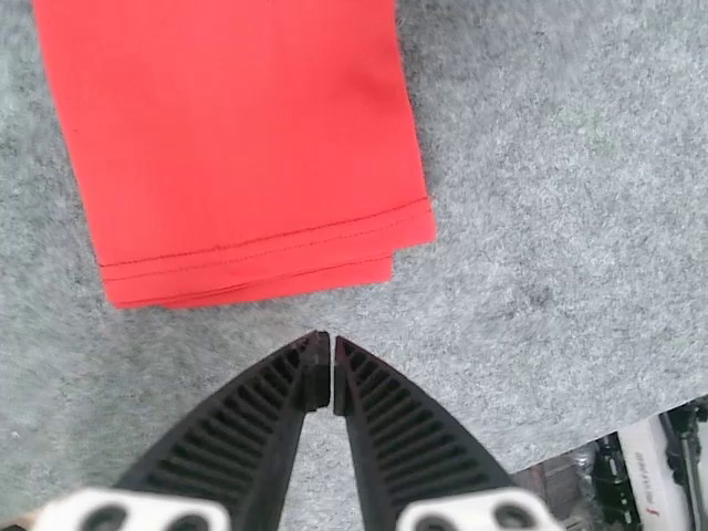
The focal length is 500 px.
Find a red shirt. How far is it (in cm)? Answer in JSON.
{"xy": [232, 133], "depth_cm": 21.5}
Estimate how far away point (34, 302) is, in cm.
24.2
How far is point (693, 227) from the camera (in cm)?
28.6
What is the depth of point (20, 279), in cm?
23.9
